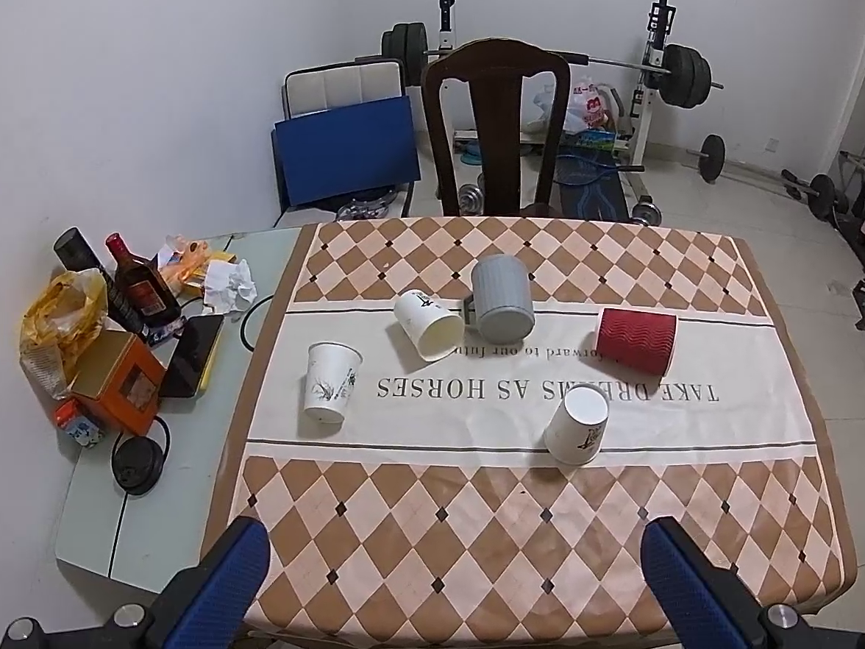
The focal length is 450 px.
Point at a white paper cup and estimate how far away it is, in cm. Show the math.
Position in the image: (332, 364)
Endpoints: (314, 419), (339, 344)
Size in the image = sqrt((339 - 314)**2 + (419 - 344)**2) = 79 px
Physical size ~ 8.6 cm
Depth = focal length * physical size / size in the image = 450 * 8.6 / 79 = 49.0 cm
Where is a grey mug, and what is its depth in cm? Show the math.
Position in the image: (500, 311)
Endpoints: (490, 256), (502, 343)
Size in the image = sqrt((502 - 490)**2 + (343 - 256)**2) = 88 px
Physical size ~ 10.6 cm
Depth = focal length * physical size / size in the image = 450 * 10.6 / 88 = 54.2 cm
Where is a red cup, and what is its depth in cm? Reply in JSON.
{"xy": [635, 338], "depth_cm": 48.0}
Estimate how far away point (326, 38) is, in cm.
129.2
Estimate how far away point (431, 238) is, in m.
0.66
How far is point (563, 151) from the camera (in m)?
1.71
